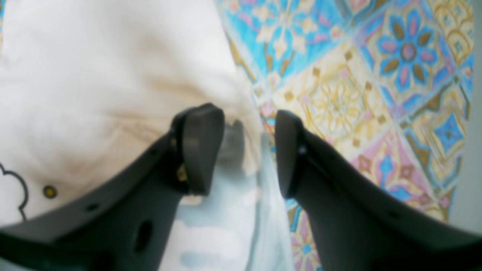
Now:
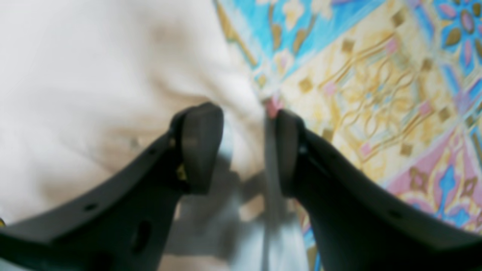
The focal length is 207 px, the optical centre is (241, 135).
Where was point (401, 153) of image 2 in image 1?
[353, 144]
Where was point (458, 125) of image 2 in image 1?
[392, 127]
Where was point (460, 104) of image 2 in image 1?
[394, 113]
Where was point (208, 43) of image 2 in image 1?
[223, 66]
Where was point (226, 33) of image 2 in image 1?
[235, 59]
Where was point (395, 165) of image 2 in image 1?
[349, 153]
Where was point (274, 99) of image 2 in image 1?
[267, 105]
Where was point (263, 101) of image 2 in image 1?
[259, 106]
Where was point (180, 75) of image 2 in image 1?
[203, 86]
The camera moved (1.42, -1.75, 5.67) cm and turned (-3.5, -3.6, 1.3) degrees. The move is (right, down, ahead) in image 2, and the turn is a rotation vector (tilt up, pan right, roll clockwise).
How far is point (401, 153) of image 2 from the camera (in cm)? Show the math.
Same point in image 1: (353, 144)
Lens distortion: small
With the camera's turn undone = (353, 144) rotated by (3.5, 3.6, -1.3) degrees = (370, 129)
Shift in x = 370 - 401 = -31 px
Pixels from centre = 370 - 241 = 129 px
Depth = (focal length × move right - pixels from centre × move ahead) / shift = (207 × 1.42 - 129 × 5.67) / (-31) = (293.94 - 731.43) / (-31) = -437.49 / (-31) = 14.1 cm
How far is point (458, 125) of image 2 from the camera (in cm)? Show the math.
Same point in image 1: (392, 127)
Lens distortion: small
With the camera's turn undone = (392, 127) rotated by (3.5, 3.6, -1.3) degrees = (413, 110)
Shift in x = 413 - 458 = -45 px
Pixels from centre = 413 - 241 = 172 px
Depth = (focal length × move right - pixels from centre × move ahead) / shift = (207 × 1.42 - 172 × 5.67) / (-45) = (293.94 - 975.24) / (-45) = -681.3 / (-45) = 15.1 cm
